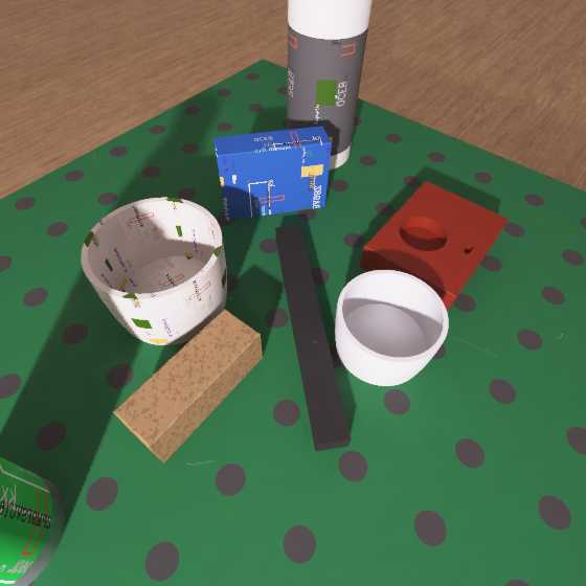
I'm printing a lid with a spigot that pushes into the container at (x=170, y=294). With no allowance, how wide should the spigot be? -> 2.9 in.
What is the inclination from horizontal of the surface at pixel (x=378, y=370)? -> 86°.
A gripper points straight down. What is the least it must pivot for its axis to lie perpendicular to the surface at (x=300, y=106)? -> 90°.
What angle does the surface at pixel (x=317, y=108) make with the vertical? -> 0°.
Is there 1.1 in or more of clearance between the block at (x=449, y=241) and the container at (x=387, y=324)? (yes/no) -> No.
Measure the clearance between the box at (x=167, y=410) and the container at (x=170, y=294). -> 0.4 in.
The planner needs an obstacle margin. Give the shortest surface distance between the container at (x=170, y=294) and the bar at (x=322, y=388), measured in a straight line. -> 1.6 in.
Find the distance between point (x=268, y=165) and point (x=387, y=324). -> 5.7 in.
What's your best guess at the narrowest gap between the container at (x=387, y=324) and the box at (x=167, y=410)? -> 1.8 in.
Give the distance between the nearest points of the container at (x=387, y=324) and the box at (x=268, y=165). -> 4.1 in.
